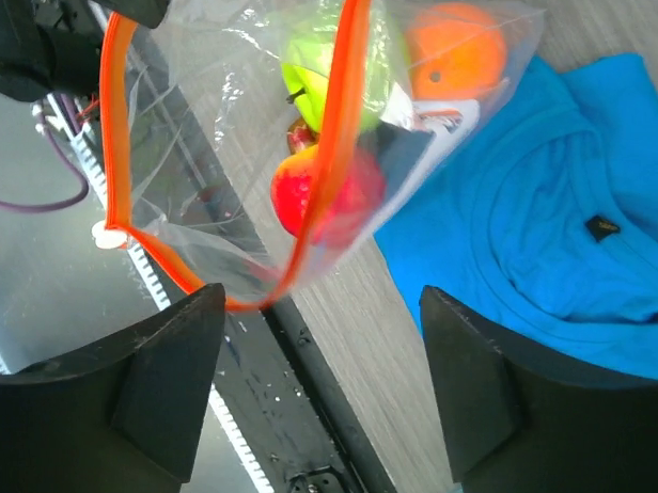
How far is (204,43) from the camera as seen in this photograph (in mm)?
403

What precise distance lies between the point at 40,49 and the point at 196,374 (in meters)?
0.379

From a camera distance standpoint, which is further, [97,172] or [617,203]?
[97,172]

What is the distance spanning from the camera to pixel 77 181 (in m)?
0.501

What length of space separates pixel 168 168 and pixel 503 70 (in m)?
0.338

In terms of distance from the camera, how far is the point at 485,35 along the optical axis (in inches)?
10.51

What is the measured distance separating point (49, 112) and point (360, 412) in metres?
0.497

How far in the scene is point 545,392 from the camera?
0.065 meters

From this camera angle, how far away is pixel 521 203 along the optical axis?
315 mm

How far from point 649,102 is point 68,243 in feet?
2.003

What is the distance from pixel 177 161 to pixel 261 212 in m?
0.111

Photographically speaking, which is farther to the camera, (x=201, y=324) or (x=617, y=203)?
(x=617, y=203)

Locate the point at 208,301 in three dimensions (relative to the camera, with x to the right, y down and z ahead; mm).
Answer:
(-38, 17, 131)

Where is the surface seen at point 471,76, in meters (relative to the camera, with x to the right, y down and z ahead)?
(0.091, -0.108, 0.264)

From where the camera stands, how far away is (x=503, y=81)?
281 millimetres

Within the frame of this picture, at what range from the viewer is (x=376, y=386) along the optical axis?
1.364 ft

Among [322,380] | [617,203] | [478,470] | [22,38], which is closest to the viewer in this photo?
[478,470]

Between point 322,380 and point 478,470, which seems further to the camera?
point 322,380

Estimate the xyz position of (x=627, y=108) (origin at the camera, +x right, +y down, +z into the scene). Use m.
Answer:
(0.205, -0.095, 0.283)

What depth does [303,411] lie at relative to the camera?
0.453 meters

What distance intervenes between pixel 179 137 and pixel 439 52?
28.7cm

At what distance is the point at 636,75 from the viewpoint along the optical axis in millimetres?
279

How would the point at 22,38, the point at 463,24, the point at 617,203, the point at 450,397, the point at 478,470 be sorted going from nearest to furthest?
the point at 478,470, the point at 450,397, the point at 463,24, the point at 617,203, the point at 22,38
